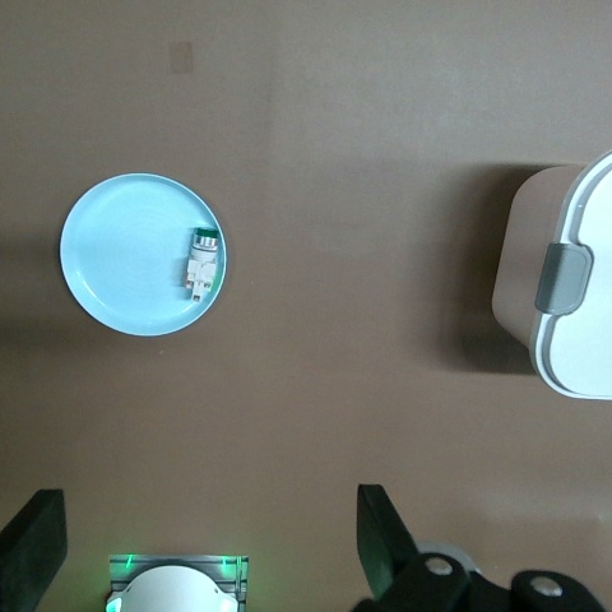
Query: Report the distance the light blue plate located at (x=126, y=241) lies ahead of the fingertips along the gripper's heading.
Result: roughly 16.1 inches
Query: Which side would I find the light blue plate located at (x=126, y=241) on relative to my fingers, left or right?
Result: left
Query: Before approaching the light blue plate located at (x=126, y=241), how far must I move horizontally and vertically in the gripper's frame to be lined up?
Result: left: 4.9 inches, up: 4.2 inches
